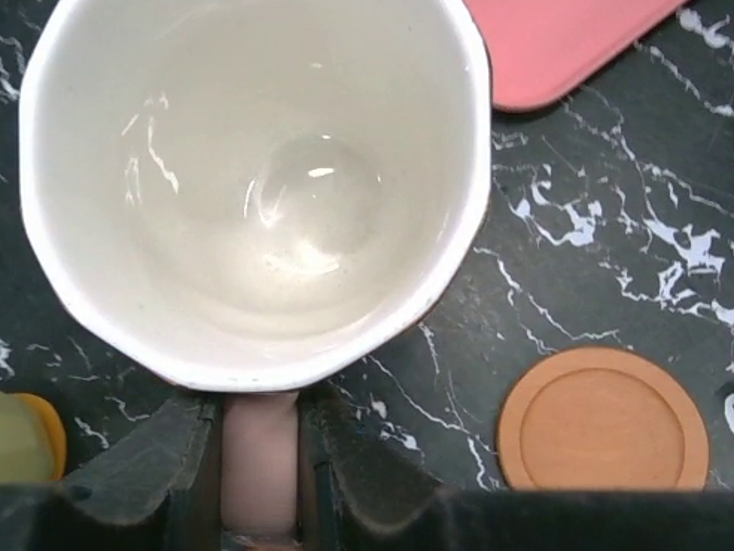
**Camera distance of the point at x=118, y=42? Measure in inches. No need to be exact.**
Roughly 4in.

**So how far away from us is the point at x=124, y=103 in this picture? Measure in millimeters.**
Roughly 116mm.

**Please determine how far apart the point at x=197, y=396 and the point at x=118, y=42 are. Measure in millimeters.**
Roughly 65mm.

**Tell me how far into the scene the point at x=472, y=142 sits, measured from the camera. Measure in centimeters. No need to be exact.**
Roughly 10cm.

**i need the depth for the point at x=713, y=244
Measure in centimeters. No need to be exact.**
Roughly 33cm.

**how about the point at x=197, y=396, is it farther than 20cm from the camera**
No.

